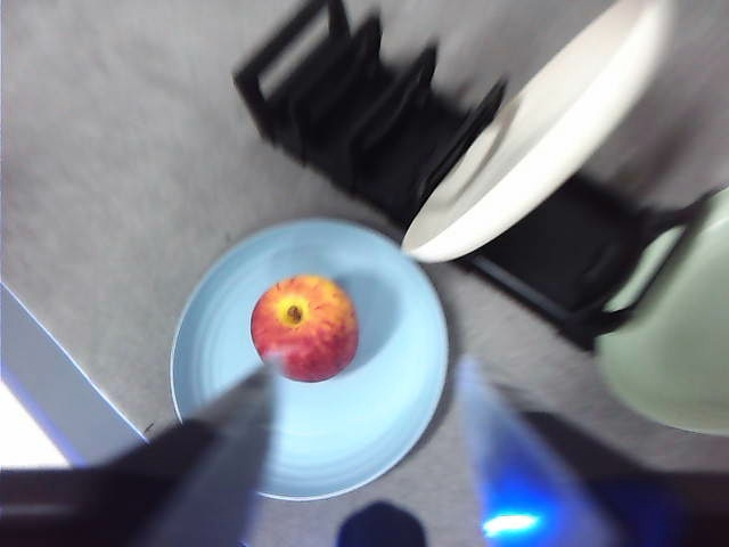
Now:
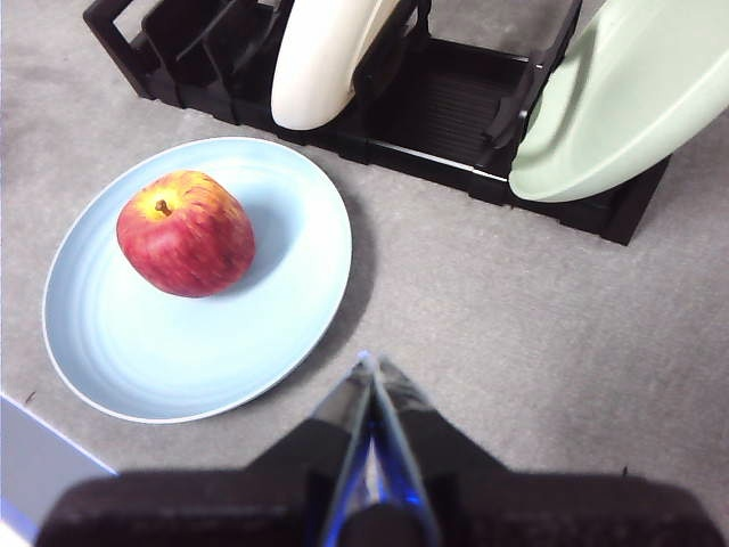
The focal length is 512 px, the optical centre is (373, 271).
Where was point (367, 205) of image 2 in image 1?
[460, 315]
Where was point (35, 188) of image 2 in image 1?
[161, 217]
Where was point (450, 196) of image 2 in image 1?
[538, 327]
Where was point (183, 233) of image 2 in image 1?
[311, 347]
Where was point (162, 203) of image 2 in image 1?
[294, 309]
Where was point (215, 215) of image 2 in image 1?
[338, 333]
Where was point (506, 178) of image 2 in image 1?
[596, 336]
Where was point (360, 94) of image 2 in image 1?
hidden
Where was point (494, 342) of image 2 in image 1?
hidden
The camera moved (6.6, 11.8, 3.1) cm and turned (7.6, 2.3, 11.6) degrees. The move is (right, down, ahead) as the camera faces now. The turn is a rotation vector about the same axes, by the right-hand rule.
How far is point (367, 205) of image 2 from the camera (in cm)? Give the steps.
Same point in image 1: (460, 315)
Lens distortion: small
Corrected for the turn = (460, 315) rotated by (-7.6, -2.3, -11.6) degrees = (455, 367)
Parallax in y = 367 - 205 = 162 px
Pixels from centre = 367 - 271 = 96 px
Depth = (focal length * move down - pixels from centre * move ahead) / parallax = (512 * 11.8 - 96 * 3.1) / 162 = (6041.6 - 297.6) / 162 = 5744 / 162 = 35.5 cm
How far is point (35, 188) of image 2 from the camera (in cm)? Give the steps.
Same point in image 1: (161, 217)
Lens distortion: small
Corrected for the turn = (161, 217) rotated by (-7.6, -2.3, -11.6) degrees = (137, 331)
Parallax in y = 331 - 188 = 143 px
Pixels from centre = 331 - 271 = 60 px
Depth = (focal length * move down - pixels from centre * move ahead) / parallax = (512 * 11.8 - 60 * 3.1) / 143 = (6041.6 - 186) / 143 = 5855.6 / 143 = 40.9 cm
